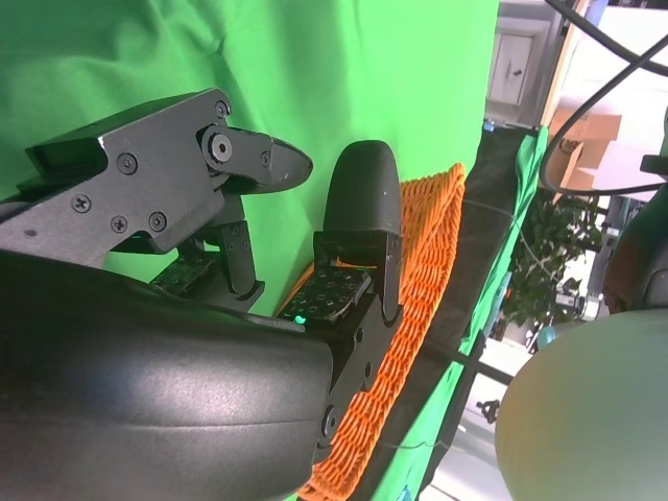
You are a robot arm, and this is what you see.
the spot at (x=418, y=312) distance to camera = 46.4 cm
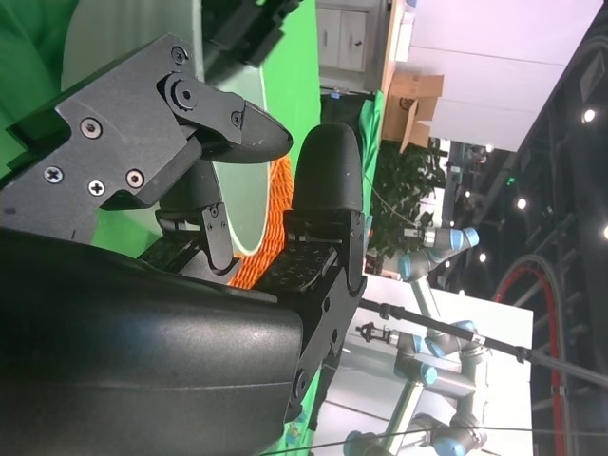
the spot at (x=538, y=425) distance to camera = 397.3 cm
